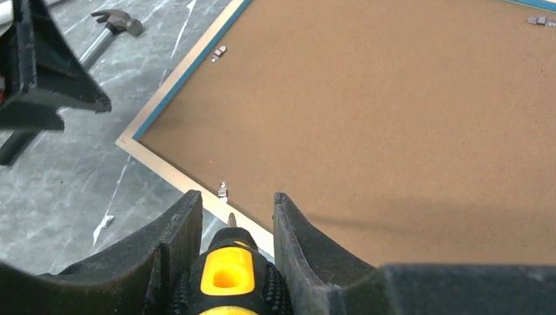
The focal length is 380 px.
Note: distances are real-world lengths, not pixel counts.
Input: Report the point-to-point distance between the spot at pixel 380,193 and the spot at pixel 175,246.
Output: In the real scene, the spot at pixel 380,193 and the spot at pixel 175,246 are separated by 249 millimeters, point to point.
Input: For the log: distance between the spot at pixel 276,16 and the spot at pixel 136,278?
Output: The spot at pixel 276,16 and the spot at pixel 136,278 are 401 millimeters apart.
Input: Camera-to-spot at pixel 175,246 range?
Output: The depth of the spot at pixel 175,246 is 94 millimeters.
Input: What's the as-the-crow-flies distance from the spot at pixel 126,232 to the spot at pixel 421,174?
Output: Between the spot at pixel 126,232 and the spot at pixel 421,174, the distance is 278 millimeters.
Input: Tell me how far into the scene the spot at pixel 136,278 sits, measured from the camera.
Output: The camera's distance to the spot at pixel 136,278 comes out to 64 millimeters.
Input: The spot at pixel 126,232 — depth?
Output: Judging by eye, the spot at pixel 126,232 is 363 millimeters from the camera.
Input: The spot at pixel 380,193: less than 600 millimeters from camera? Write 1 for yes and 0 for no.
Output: 1
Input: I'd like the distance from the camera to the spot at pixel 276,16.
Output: The photo places the spot at pixel 276,16 at a depth of 422 millimeters.
